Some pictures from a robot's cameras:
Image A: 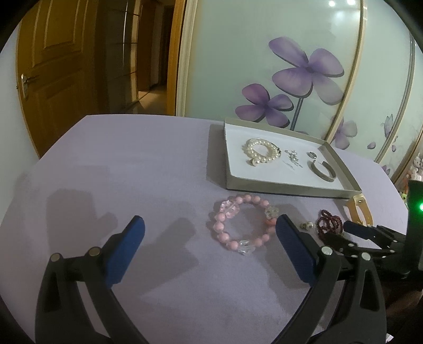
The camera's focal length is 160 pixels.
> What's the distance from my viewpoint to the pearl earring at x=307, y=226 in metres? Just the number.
0.186
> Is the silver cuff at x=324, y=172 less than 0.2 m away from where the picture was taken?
No
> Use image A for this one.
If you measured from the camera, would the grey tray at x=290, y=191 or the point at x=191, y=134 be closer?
grey tray at x=290, y=191
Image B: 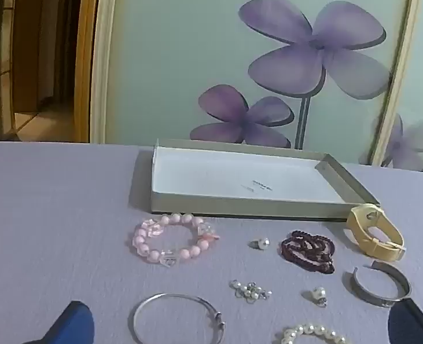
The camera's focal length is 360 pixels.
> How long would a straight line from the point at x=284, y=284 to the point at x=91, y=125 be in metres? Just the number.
0.714
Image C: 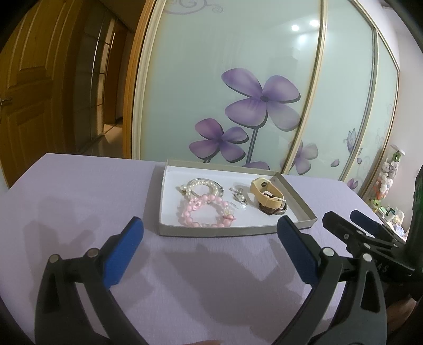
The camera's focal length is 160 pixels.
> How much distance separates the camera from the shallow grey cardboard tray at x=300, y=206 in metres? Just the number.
0.323
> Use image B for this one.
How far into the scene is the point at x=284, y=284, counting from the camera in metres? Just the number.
0.312
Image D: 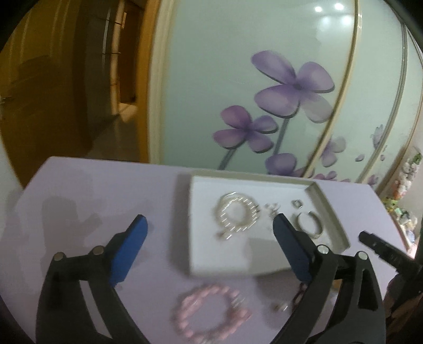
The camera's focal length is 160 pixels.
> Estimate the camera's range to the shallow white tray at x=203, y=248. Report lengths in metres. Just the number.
0.206
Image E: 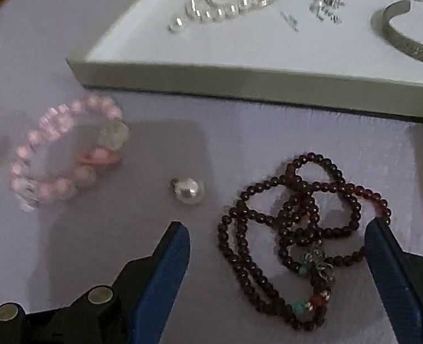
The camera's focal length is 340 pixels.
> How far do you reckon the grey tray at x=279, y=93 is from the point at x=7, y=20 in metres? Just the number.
0.444
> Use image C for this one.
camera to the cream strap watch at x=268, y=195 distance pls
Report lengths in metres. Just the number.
0.324
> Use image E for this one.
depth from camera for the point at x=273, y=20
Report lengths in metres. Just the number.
0.212
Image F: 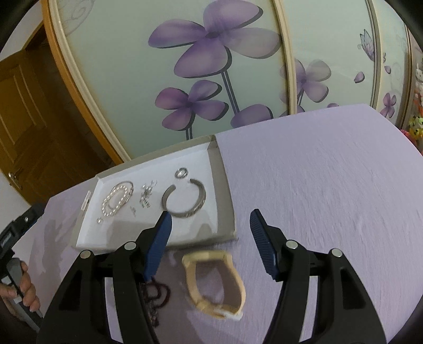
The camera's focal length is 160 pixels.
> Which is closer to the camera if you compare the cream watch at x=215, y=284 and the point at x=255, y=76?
cream watch at x=215, y=284
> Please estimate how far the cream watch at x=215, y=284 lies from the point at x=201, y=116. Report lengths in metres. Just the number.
0.610
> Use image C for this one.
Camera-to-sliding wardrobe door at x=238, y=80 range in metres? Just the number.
0.607
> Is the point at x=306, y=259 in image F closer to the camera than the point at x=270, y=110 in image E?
Yes
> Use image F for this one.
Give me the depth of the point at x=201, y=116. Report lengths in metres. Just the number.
0.642
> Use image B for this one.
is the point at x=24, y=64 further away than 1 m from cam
Yes
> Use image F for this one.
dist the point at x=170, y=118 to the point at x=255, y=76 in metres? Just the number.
0.381
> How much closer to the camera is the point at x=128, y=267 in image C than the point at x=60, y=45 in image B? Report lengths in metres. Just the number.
3.157
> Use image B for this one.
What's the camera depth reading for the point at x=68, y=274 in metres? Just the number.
0.288
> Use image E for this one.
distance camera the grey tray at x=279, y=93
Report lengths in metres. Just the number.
0.161
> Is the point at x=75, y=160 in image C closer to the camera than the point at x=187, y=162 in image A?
No
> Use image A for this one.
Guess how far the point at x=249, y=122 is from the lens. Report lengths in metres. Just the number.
0.347
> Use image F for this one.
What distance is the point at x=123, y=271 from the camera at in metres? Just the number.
0.055
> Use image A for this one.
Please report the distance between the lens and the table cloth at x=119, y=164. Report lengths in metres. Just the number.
0.232
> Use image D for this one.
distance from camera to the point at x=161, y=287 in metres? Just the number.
0.154
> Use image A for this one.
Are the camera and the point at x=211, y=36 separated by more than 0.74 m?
No
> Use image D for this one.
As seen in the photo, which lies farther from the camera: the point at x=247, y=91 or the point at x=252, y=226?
point at x=247, y=91
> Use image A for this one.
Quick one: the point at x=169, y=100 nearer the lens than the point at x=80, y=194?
No
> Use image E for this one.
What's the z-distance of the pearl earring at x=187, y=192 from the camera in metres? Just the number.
0.150
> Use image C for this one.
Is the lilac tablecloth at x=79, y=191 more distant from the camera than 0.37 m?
No
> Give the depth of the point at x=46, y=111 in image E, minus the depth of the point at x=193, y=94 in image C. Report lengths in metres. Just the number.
-0.383
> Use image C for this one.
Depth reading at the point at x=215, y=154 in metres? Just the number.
0.776
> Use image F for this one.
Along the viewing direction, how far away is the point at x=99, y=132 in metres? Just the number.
0.583
